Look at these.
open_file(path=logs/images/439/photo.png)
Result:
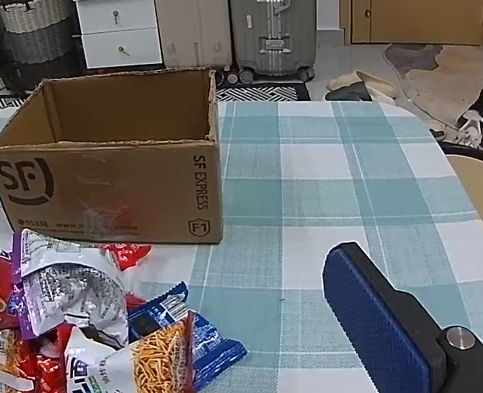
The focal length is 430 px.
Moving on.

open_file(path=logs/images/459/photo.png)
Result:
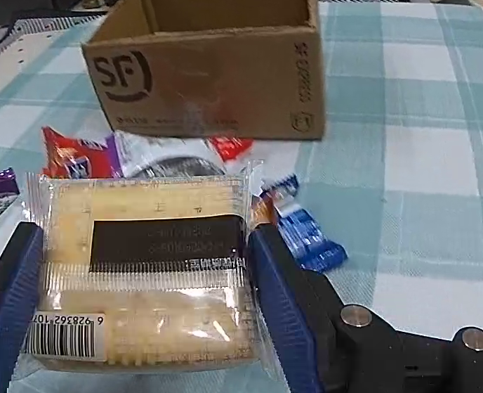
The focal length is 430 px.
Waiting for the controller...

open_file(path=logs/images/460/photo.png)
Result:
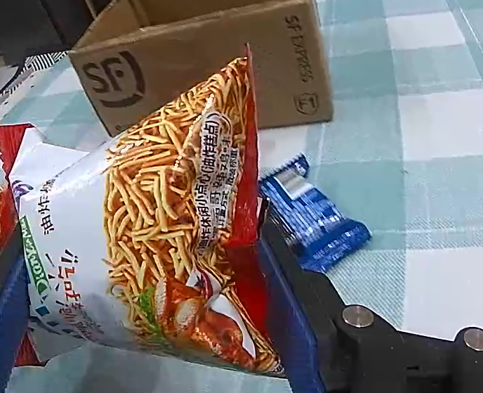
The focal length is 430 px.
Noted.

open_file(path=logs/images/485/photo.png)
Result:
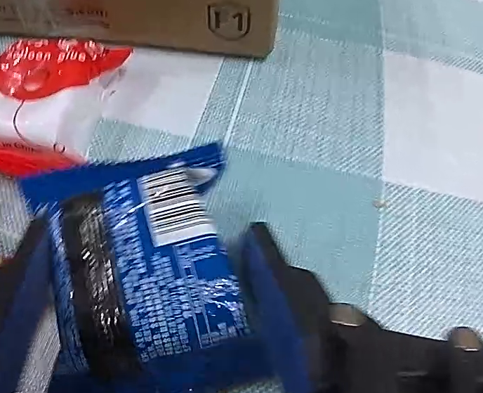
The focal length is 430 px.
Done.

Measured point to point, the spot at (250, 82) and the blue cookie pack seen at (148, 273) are 0.11 metres apart.
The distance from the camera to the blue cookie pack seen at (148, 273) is 0.12 metres.
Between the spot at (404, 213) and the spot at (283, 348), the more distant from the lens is the spot at (404, 213).
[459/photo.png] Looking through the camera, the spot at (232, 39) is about 0.33 metres away.
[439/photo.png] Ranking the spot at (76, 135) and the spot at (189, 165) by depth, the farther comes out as the spot at (76, 135).
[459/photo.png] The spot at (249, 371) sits 0.26 metres from the camera.
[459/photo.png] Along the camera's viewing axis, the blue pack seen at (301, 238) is 0.29 metres out.
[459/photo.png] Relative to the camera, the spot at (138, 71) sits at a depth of 0.37 metres.
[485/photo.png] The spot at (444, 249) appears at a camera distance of 0.16 metres.
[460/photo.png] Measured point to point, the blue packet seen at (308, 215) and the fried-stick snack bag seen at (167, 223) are 0.18 metres apart.
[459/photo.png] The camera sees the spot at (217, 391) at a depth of 0.25 metres.
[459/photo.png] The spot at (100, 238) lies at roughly 0.12 metres from the camera.
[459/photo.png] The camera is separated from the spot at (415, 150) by 0.37 metres.
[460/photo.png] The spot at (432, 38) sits 0.41 metres from the camera.
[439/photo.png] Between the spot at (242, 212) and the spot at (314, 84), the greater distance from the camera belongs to the spot at (314, 84).
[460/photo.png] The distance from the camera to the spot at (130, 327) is 0.10 metres.
